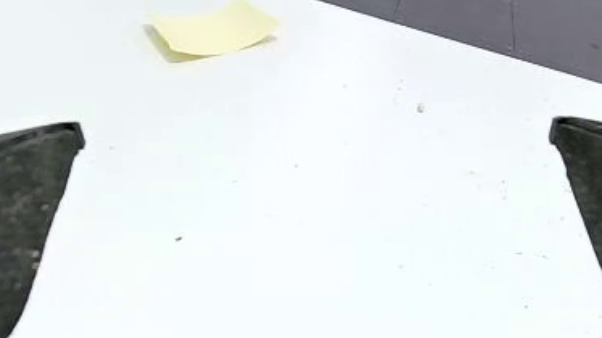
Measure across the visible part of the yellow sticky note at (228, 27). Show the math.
Real size ≈ 8.5 cm
Edges: (165, 41), (272, 18)
Size in the image = √((272 − 165)² + (41 − 18)²) = 109 px
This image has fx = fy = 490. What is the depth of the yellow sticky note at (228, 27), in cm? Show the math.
Distance = focal length × real size / size in the image = 490 × 8.5 / 109 = 38.2 cm
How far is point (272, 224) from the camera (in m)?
0.242
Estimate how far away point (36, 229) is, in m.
0.084
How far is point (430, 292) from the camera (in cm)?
22.9
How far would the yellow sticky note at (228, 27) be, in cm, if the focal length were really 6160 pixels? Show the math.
Distance = focal length × real size / size in the image = 6160 × 8.5 / 109 = 480.4 cm
